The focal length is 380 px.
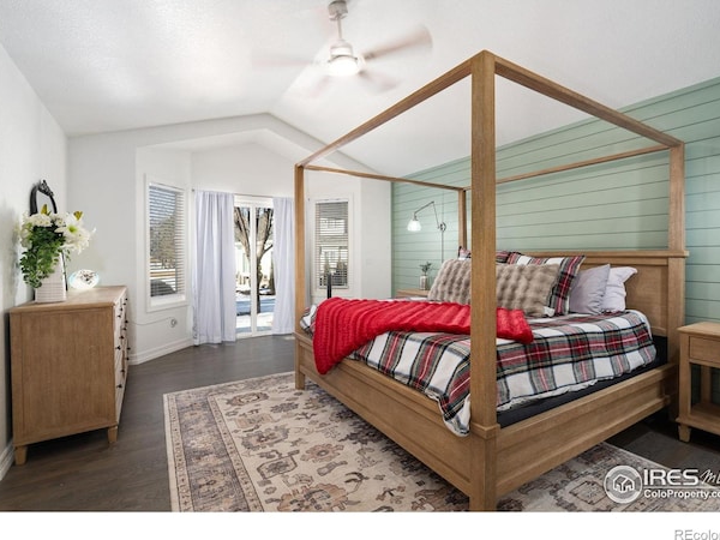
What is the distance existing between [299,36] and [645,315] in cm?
346

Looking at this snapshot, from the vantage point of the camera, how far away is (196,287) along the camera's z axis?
526 cm

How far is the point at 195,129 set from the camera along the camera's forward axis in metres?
4.59

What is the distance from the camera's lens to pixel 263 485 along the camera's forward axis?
1.94 meters

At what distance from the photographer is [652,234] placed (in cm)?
297

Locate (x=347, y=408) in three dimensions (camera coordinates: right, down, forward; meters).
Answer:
(-0.09, 1.06, 2.92)

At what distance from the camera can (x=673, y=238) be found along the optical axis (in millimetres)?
2711

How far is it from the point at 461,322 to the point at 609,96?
235cm

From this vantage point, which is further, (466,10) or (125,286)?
(125,286)

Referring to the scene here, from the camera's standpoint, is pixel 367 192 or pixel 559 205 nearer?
pixel 559 205

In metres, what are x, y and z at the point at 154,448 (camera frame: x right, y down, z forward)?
(-1.26, 1.10, 2.36)

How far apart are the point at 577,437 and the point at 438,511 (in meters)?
0.86

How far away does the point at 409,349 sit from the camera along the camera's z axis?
2.08 metres

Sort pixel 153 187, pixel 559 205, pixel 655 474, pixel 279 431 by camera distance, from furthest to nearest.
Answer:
pixel 153 187 → pixel 559 205 → pixel 279 431 → pixel 655 474

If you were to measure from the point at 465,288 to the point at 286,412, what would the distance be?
5.83 ft

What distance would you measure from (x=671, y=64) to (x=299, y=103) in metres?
3.45

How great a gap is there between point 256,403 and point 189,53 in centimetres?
275

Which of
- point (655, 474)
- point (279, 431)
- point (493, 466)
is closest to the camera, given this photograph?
point (493, 466)

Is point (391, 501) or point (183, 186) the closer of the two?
point (391, 501)

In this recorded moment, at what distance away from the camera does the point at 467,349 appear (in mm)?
1795

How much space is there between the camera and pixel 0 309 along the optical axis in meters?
2.15

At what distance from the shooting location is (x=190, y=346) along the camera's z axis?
5.12 meters

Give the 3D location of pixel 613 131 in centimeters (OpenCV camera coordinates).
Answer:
(218, -119, 322)
